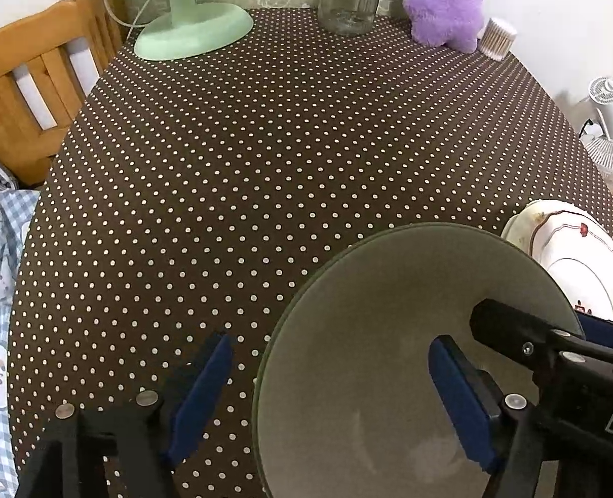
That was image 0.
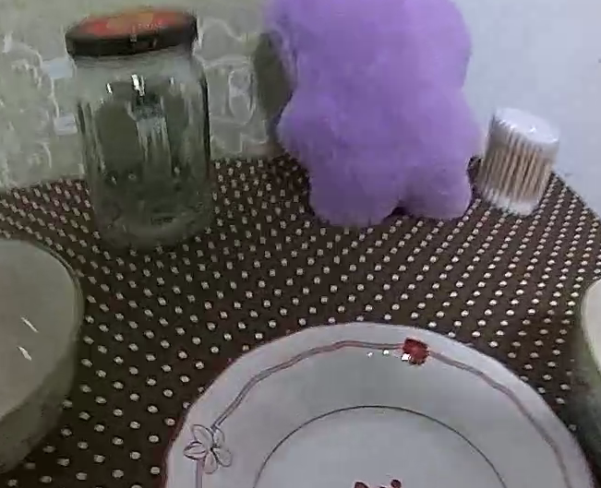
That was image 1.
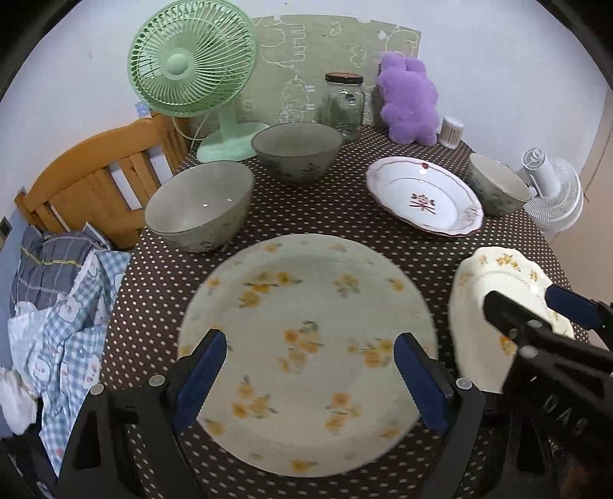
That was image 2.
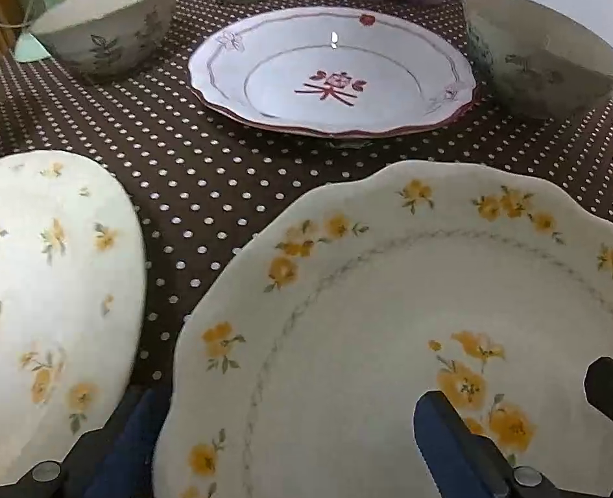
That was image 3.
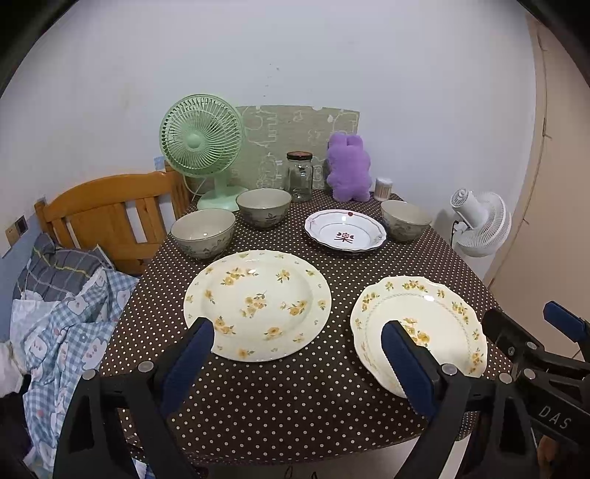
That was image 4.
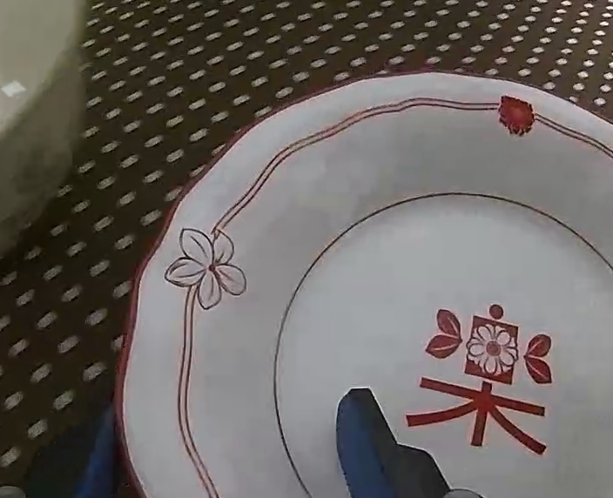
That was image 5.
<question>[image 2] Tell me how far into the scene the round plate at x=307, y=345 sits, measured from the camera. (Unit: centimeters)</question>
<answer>~19 centimeters</answer>
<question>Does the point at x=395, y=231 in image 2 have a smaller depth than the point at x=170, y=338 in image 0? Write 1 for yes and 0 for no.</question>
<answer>0</answer>
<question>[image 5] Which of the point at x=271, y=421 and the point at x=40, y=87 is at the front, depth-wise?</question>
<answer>The point at x=40, y=87</answer>
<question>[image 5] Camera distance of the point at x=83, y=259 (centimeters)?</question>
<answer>~16 centimeters</answer>
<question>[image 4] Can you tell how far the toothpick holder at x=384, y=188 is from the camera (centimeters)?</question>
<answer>~66 centimeters</answer>
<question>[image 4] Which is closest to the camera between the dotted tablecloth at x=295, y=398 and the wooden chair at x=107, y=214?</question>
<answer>The dotted tablecloth</answer>
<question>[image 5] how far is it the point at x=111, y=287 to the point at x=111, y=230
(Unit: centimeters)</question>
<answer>~2 centimeters</answer>
